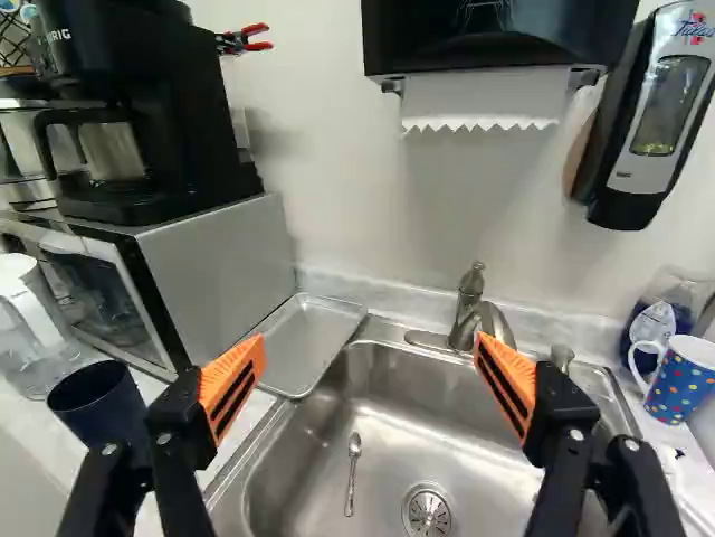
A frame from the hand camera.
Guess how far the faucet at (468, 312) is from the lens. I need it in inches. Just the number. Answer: 19.4
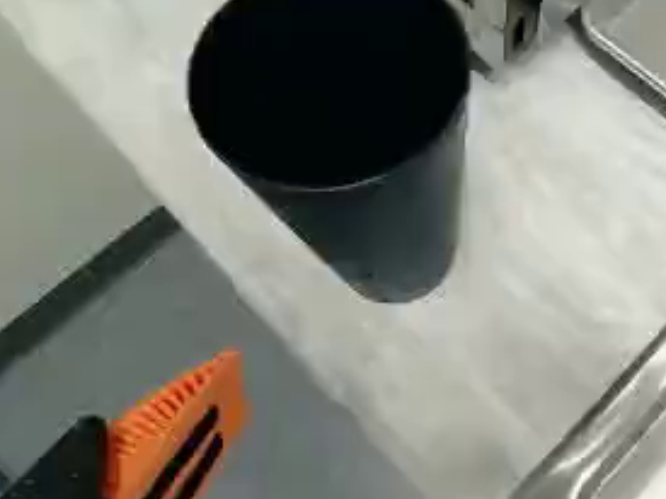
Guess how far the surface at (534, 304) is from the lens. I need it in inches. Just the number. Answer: 12.4
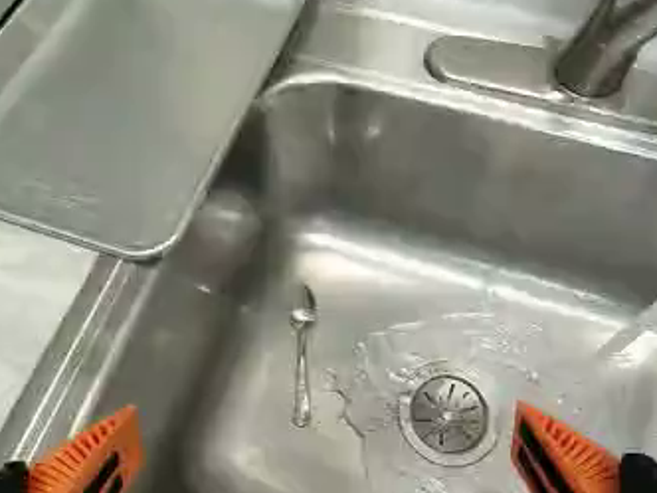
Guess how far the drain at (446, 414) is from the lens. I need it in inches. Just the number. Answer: 19.6
